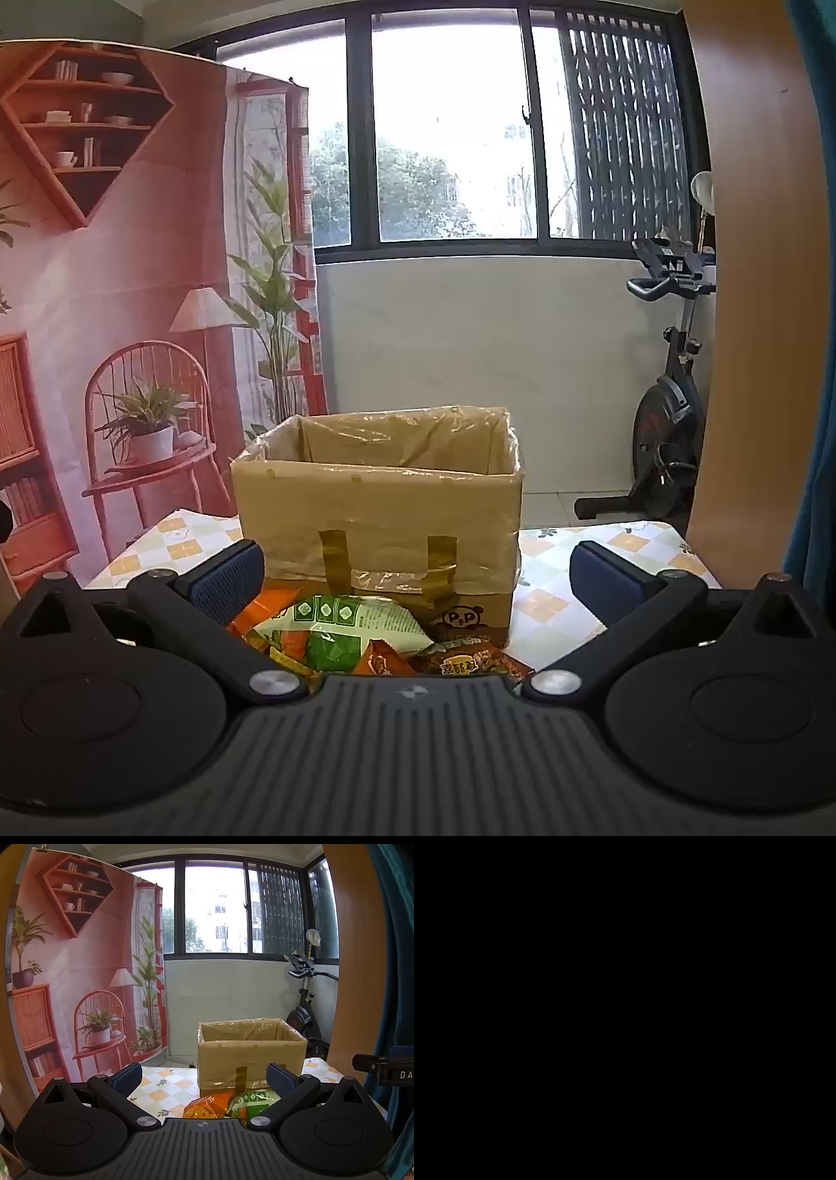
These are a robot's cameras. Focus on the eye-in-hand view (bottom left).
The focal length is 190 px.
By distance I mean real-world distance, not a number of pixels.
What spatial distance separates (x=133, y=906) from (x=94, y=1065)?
1139 mm

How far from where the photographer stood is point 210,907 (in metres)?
1.81

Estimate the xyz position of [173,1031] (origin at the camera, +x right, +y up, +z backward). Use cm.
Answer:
(-31.7, -12.2, -194.0)

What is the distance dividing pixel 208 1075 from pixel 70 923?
1032 millimetres

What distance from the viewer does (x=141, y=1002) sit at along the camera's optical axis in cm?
141.1

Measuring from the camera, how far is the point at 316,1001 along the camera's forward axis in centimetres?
170.3

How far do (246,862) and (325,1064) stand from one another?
88.40 inches

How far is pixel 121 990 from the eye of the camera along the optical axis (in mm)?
1214

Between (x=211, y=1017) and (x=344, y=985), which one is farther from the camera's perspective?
(x=211, y=1017)

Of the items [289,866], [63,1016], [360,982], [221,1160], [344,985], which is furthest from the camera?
[289,866]

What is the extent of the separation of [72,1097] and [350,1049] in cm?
87.6

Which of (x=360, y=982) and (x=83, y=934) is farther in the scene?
(x=83, y=934)

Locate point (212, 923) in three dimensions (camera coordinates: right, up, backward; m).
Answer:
(0.075, 0.997, -1.857)

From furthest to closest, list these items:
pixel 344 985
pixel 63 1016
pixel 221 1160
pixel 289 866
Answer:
pixel 289 866, pixel 63 1016, pixel 344 985, pixel 221 1160

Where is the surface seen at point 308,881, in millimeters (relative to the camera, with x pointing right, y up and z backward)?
(1269, 1691, -1656)

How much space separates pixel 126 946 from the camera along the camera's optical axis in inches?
47.04

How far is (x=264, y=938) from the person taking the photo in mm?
1921

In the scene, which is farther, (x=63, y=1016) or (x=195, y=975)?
(x=195, y=975)

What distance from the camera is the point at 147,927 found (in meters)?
1.35

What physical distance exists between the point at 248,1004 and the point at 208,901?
46.40 inches

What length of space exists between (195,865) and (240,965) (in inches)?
51.22

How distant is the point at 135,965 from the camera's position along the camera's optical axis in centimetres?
130.4

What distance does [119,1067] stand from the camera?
1.24m
